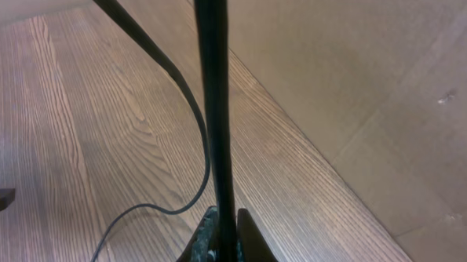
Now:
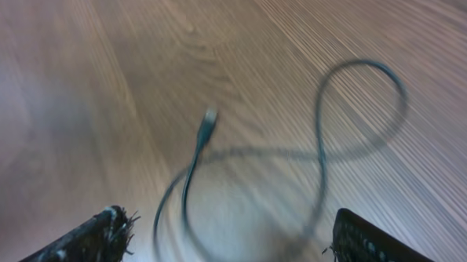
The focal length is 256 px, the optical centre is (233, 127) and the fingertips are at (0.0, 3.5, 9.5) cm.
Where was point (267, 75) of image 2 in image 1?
[191, 161]
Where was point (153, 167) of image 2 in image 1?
[92, 223]
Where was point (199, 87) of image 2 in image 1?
[141, 162]
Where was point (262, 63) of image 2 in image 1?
[189, 152]
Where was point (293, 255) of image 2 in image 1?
out of view
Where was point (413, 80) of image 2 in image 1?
[277, 176]
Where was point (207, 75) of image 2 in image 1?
[149, 154]
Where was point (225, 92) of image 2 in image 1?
[160, 169]
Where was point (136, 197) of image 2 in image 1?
[73, 248]
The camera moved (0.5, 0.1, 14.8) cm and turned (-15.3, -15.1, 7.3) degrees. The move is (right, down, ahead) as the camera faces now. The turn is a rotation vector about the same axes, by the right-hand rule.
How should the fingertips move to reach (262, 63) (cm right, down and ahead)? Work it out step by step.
In image 1: (189, 152)
Lens distortion: small
Corrected for the turn = (189, 152) rotated by (15.3, 15.1, -7.3) degrees = (256, 84)
Parallax in y = 84 - 63 = 21 px
Pixels from centre = 84 - 127 = -43 px
Depth = (focal length * move down - pixels from centre * move ahead) / parallax = (256 * 0.1 - (-43) * 14.8) / 21 = (25.6 - (-636.4)) / 21 = 662 / 21 = 31.5 cm
Right of the camera = (x - centre x) * depth / focal length = (262 - 233) * 31.5 / 256 = 3.6 cm
Down from the camera = (y - centre y) * depth / focal length = (63 - 127) * 31.5 / 256 = -7.9 cm
From the fingertips = (right, down, depth) - fingertips = (3.6, -7.9, 31.5) - (0.0, 3.5, 9.5) = (3.6, -11.4, 22.0) cm
Between the fingers? no
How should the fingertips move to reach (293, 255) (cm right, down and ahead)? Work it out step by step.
In image 1: out of view, so can't triangulate
Depth by eye: about 23.8 cm
Right of the camera = (x - centre x) * depth / focal length = (293 - 233) * 23.8 / 256 = 5.6 cm
Down from the camera = (y - centre y) * depth / focal length = (255 - 127) * 23.8 / 256 = 11.9 cm
From the fingertips = (right, down, depth) - fingertips = (5.6, 11.9, 23.8) - (0.0, 3.5, 9.5) = (5.6, 8.4, 14.3) cm
Between the fingers? no
